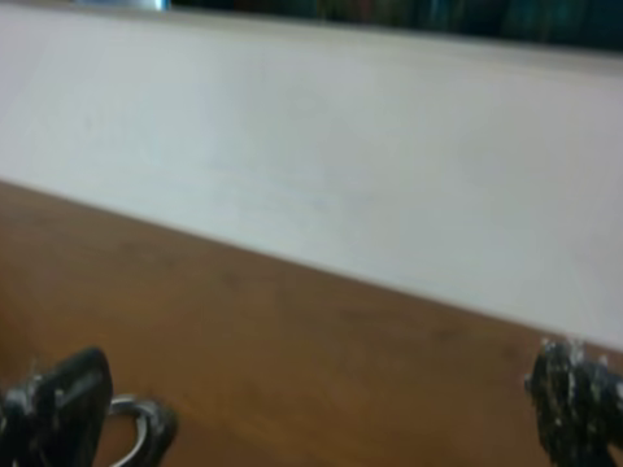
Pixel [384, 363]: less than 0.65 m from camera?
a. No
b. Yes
b
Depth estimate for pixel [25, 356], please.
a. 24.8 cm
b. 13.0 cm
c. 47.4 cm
c
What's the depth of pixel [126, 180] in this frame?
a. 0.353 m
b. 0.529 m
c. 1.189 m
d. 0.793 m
d
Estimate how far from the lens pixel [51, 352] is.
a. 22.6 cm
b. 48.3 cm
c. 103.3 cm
b
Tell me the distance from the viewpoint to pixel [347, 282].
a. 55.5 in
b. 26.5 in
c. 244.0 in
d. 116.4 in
b
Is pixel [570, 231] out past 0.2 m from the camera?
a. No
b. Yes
b
